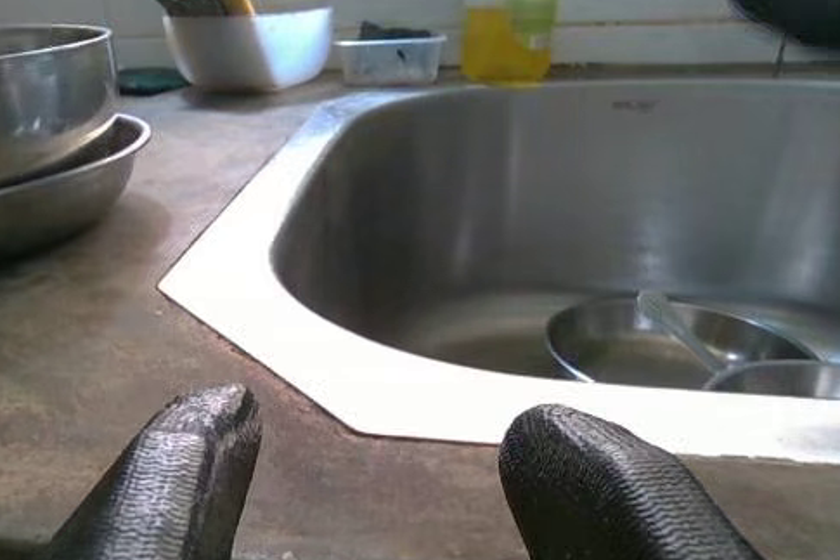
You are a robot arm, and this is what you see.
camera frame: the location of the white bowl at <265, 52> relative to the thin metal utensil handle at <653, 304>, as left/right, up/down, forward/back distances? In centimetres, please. left by 30.5 cm, up by 18.3 cm and back by 4.2 cm
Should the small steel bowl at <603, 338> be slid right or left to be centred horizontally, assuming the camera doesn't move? left
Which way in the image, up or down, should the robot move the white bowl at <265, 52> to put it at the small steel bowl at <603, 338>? down
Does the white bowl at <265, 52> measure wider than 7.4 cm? no
